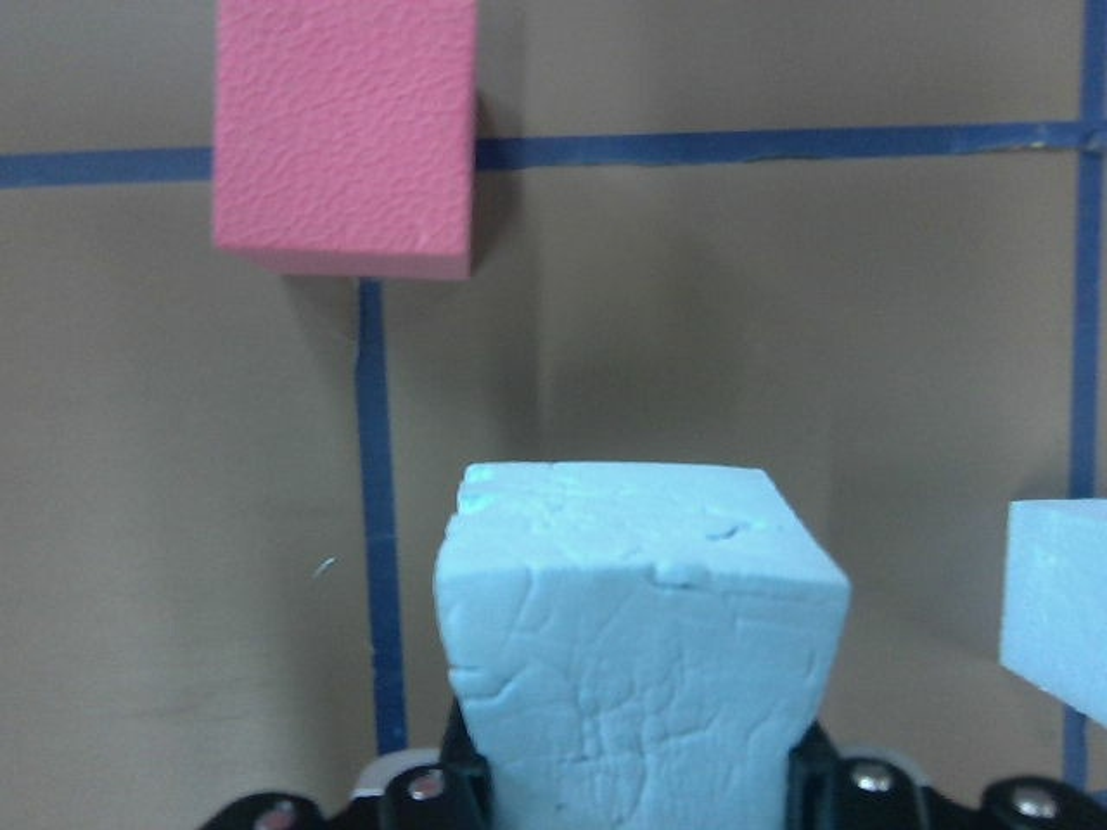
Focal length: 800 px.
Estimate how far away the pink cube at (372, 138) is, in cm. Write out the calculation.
Real span ≈ 6.2 cm
Edge pixels: (213, 136), (474, 140)
Span in pixels = √((474 − 213)² + (140 − 136)²) = 261 px
Distance = focal length × real span ÷ span in pixels = 800 × 6.2 ÷ 261 = 19.0 cm
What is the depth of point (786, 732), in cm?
12.0
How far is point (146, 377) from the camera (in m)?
0.247
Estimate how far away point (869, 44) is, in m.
0.264
